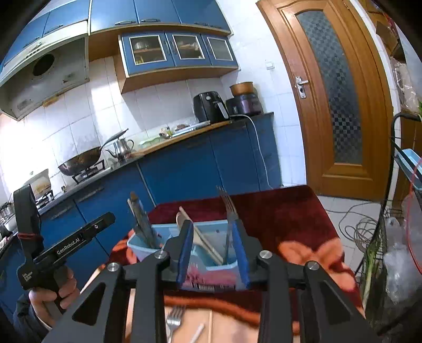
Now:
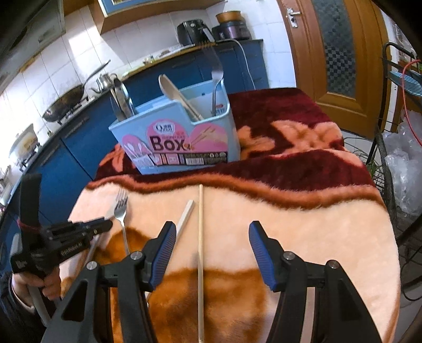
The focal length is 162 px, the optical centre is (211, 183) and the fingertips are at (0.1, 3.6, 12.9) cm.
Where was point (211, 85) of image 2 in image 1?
[225, 227]
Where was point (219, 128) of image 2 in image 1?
[230, 273]
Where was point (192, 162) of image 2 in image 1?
[204, 289]
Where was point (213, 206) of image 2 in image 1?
[220, 330]
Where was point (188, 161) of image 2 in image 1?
[201, 287]
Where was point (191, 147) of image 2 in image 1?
[204, 281]
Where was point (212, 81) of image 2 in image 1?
[227, 223]
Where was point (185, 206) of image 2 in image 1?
[197, 328]
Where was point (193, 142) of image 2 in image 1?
[206, 279]
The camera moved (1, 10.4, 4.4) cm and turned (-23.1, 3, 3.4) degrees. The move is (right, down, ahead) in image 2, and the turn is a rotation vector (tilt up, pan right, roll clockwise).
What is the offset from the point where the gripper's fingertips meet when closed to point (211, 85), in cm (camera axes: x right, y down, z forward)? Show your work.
Match in image 1: (225, 227)
Lens distortion: too large to triangulate
Depth by eye ~ 20.1 cm
Right of the camera ~ -0.1 cm
Down from the camera ~ -13.9 cm
From the fingertips = (right, down, depth) - fingertips = (-0.1, -13.9, 20.1) - (0.1, 3.6, 12.9) = (-0.2, -17.5, 7.2) cm
Between the fingers? no
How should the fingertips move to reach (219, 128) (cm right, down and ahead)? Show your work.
Match in image 1: (230, 273)
Lens distortion: too large to triangulate
Depth by eye ~ 19.3 cm
Right of the camera ~ 1.0 cm
Down from the camera ~ -6.8 cm
From the fingertips = (right, down, depth) - fingertips = (1.0, -6.8, 19.3) - (0.1, 3.6, 12.9) = (0.9, -10.4, 6.4) cm
Between the fingers? no
